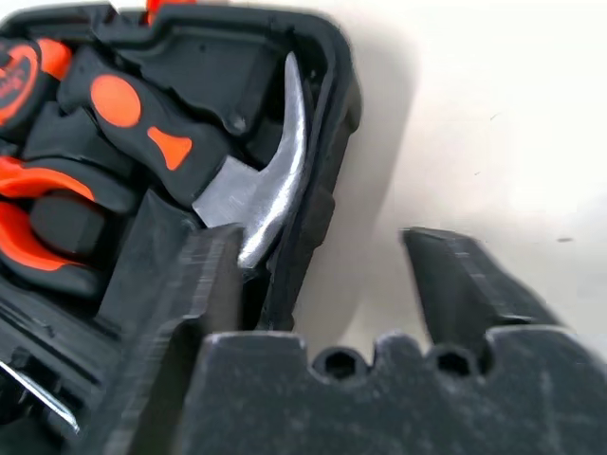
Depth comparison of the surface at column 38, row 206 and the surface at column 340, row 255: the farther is the surface at column 38, row 206.
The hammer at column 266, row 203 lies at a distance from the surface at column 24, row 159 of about 133 mm.
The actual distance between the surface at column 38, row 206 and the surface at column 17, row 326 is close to 52 mm.
